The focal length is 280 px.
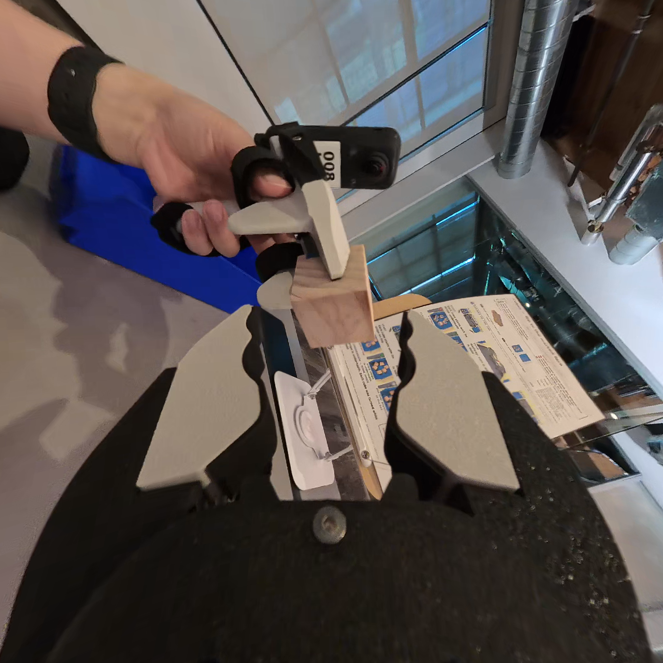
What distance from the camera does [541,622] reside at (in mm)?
39

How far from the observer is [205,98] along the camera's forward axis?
7.318ft

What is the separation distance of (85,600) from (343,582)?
0.130 feet

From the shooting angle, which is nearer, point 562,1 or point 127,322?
point 127,322

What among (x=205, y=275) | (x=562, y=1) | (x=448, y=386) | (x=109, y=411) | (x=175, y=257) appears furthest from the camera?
(x=562, y=1)

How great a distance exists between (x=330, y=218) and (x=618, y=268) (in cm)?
331.8

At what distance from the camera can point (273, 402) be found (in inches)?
20.42

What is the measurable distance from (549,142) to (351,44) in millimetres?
2314

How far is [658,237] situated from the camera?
1.90 metres

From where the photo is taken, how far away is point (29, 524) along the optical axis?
18.7cm

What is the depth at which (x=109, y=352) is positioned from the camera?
28.7 cm

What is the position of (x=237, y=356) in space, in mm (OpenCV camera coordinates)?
(-31, 8, 93)

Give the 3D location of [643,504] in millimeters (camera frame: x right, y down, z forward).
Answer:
(3092, 1711, 2753)

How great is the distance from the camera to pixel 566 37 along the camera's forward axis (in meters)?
1.97

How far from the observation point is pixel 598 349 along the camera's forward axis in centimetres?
328.1

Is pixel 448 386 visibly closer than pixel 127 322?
Yes

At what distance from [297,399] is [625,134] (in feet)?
12.15

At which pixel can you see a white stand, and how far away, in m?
[309, 435], 0.565 m
